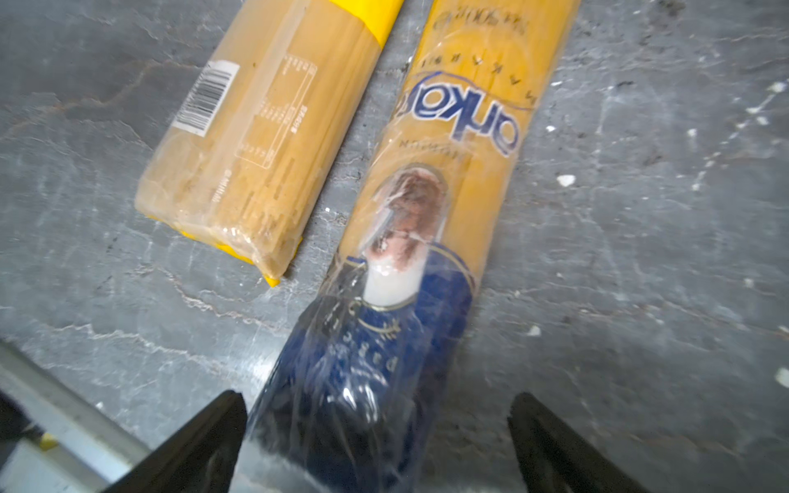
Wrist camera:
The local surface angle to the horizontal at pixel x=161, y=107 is 0°.
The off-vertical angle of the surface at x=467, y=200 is 73°.
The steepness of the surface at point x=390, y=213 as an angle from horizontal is 17°.
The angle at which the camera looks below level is 78°.
